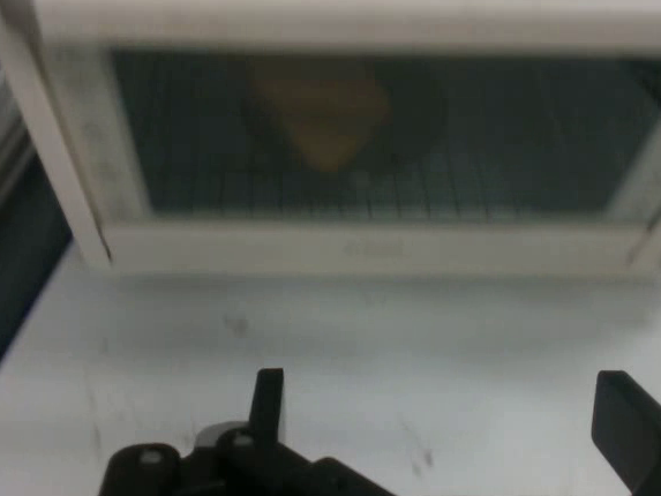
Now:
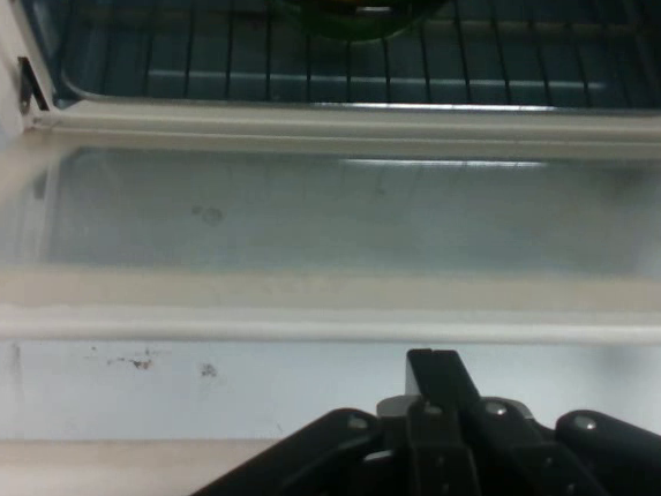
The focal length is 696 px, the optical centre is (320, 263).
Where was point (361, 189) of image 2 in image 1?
[352, 293]
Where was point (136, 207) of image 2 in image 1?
[184, 310]
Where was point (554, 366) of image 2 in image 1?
[495, 428]
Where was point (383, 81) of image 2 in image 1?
[366, 207]
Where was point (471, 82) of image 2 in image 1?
[431, 206]
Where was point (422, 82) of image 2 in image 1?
[395, 208]
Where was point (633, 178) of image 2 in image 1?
[558, 281]
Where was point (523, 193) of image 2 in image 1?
[474, 294]
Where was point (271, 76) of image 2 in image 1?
[283, 206]
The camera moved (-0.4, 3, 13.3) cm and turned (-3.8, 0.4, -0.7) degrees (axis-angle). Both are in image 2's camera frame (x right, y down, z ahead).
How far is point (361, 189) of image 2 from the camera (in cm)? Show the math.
In image 1: (352, 293)
Lens distortion: small
Without the rotation = (352, 293) rotated by (3.8, -0.4, 0.7) degrees = (347, 247)
Shift in y = 247 - 189 = 58 px
Pixels from centre = 247 - 263 = -16 px
Depth = (focal length * move down - pixels from centre * move ahead) / shift = (696 * 3 - (-16) * 13.3) / 58 = (2088 - (-212.8)) / 58 = 2300.8 / 58 = 39.7 cm
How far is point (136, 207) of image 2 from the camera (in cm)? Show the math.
In image 1: (184, 310)
Lens distortion: small
Without the rotation = (184, 310) rotated by (3.8, -0.4, 0.7) degrees = (179, 262)
Shift in y = 262 - 207 = 55 px
Pixels from centre = 262 - 263 = -1 px
Depth = (focal length * move down - pixels from centre * move ahead) / shift = (696 * 3 - (-1) * 13.3) / 55 = (2088 - (-13.3)) / 55 = 2101.3 / 55 = 38.2 cm
